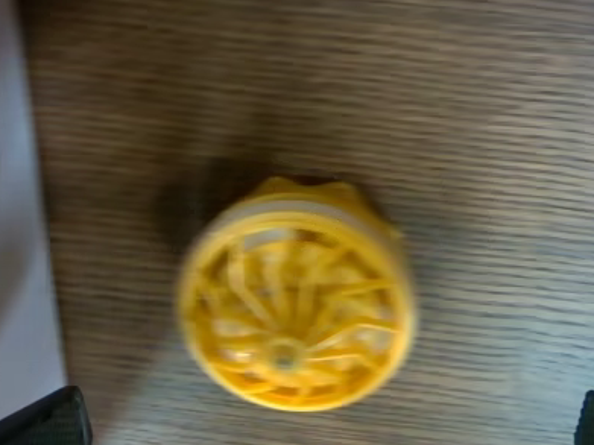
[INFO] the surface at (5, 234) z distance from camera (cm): 12
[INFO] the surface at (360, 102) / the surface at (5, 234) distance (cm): 9
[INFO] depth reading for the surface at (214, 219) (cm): 12
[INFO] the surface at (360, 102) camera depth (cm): 11
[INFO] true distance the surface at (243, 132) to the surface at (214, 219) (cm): 2
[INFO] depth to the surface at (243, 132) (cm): 12
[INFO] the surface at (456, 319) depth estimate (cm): 13
